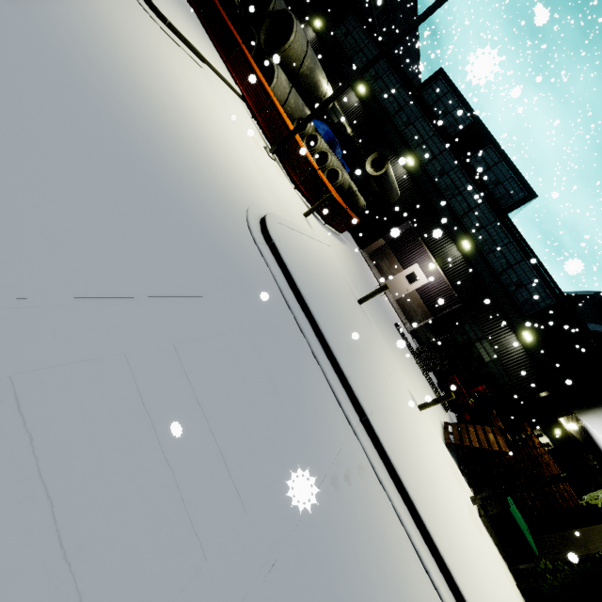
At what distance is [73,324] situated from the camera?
2555mm

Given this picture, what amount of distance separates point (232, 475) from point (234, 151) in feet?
27.8

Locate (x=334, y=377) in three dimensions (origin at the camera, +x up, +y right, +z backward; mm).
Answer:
(-1576, 686, -6188)

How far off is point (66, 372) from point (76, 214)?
5.76 feet

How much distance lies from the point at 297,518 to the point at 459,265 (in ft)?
57.7

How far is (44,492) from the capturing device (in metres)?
1.87

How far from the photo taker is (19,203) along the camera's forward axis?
2693mm

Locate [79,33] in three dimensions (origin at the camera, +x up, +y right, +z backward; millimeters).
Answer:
(4501, -3726, -5062)

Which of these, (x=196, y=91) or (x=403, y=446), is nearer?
(x=403, y=446)

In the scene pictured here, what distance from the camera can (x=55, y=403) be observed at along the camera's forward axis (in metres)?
2.16

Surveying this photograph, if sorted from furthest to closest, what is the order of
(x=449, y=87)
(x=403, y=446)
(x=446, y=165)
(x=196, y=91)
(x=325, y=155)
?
1. (x=449, y=87)
2. (x=446, y=165)
3. (x=325, y=155)
4. (x=196, y=91)
5. (x=403, y=446)

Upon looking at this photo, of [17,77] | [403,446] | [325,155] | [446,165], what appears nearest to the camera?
[17,77]

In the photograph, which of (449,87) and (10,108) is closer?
(10,108)

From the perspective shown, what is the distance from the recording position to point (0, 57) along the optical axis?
3369 mm

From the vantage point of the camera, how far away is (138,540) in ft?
7.05

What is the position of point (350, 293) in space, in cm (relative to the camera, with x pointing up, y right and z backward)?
(24, 170, -1039)

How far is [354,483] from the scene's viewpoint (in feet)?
15.9

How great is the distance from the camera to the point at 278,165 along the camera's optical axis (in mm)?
12484

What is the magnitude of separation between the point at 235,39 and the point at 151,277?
14.5 m

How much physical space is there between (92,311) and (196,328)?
3.85 ft

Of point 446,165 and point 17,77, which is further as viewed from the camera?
point 446,165

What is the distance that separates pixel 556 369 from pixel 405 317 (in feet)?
27.3

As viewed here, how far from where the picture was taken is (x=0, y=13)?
148 inches
